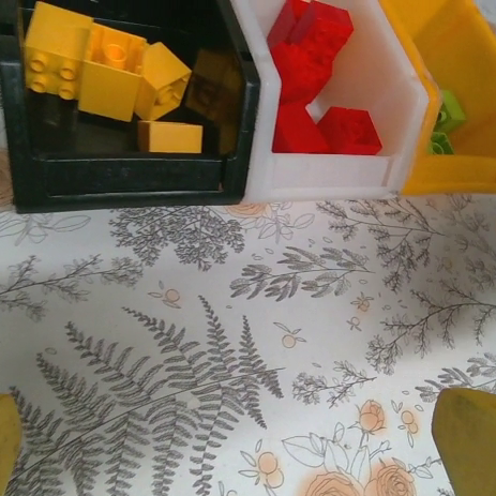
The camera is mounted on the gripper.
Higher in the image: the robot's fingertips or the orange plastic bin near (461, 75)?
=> the orange plastic bin near (461, 75)
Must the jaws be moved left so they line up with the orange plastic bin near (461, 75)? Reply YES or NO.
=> NO
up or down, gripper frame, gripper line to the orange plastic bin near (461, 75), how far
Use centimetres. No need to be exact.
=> 6 centimetres up
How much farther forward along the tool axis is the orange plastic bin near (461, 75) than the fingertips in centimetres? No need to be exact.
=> 32 centimetres
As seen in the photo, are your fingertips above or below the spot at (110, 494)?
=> above
